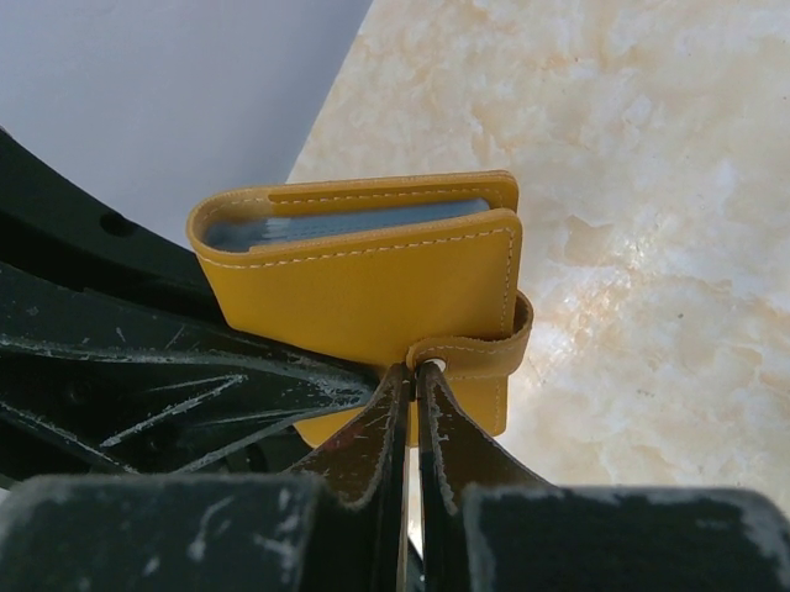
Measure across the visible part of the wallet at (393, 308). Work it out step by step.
Real size ≈ 8.0 cm
Edges: (226, 320), (526, 300)
Size in pixels = √((526 - 226)² + (320 - 300)²) = 301 px
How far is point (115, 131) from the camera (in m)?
0.495
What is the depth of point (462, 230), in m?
0.121
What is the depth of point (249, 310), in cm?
12.8
